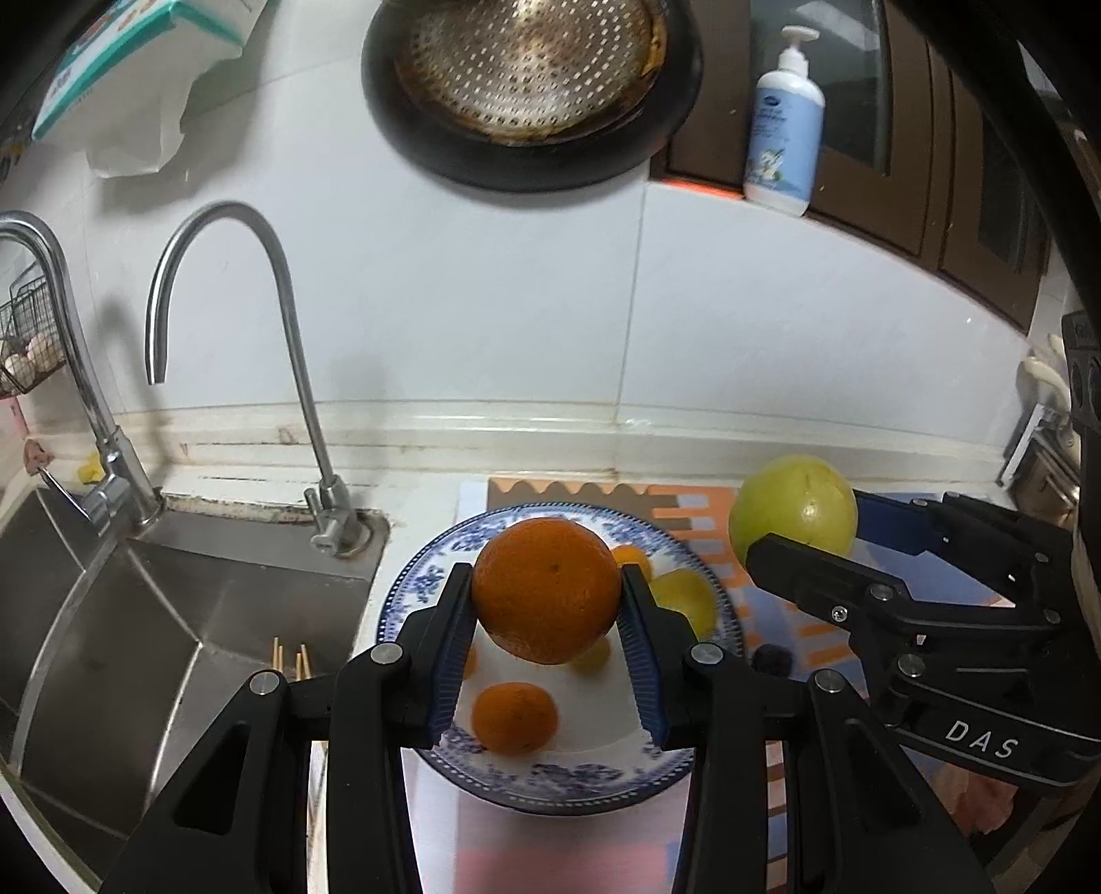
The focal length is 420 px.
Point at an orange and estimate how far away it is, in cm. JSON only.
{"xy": [544, 588], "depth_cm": 9.4}
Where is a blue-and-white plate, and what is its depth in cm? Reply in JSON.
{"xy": [602, 762], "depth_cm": 17.1}
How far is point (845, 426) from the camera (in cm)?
36.5
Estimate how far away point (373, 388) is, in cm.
33.6
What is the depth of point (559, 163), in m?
0.214
